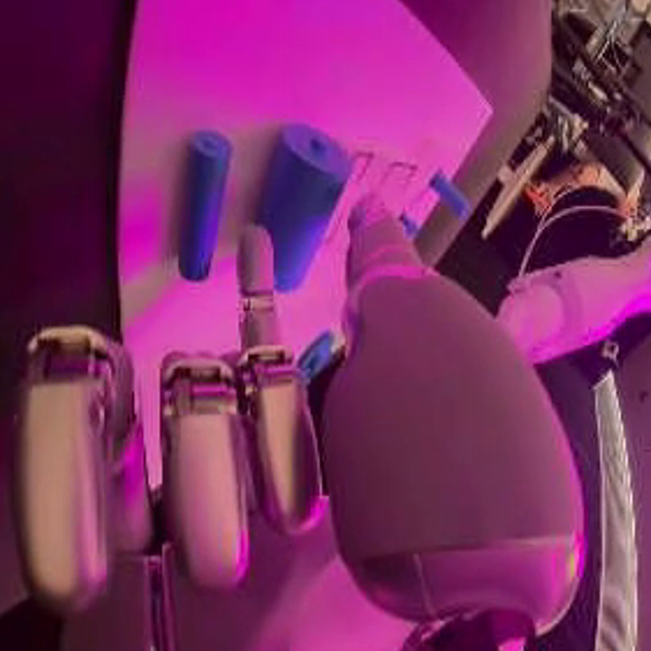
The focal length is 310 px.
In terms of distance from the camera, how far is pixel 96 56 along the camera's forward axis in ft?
0.194

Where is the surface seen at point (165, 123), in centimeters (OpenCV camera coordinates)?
(-5.3, -5.4, 8.8)

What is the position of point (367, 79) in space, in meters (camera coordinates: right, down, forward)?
(0.022, -0.102, 0.142)

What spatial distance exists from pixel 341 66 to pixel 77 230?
0.123 metres

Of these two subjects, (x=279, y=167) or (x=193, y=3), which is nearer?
(x=193, y=3)

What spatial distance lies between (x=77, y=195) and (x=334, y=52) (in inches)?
4.40

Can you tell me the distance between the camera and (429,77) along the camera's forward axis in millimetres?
177

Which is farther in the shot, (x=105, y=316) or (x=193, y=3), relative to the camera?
(x=105, y=316)

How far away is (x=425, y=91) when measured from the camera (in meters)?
0.185

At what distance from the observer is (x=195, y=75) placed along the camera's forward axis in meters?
0.084

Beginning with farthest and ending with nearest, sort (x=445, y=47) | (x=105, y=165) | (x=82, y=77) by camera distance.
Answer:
(x=445, y=47)
(x=105, y=165)
(x=82, y=77)

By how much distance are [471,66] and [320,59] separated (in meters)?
0.172

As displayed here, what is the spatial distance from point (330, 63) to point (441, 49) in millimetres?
100

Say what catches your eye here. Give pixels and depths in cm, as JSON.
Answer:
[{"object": "thick cylinder", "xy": [300, 205], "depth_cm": 12.5}]

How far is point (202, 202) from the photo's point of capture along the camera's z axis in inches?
4.12

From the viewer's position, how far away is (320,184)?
0.119 metres

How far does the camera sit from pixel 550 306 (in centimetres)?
40.6

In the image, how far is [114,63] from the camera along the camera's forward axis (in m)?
0.064
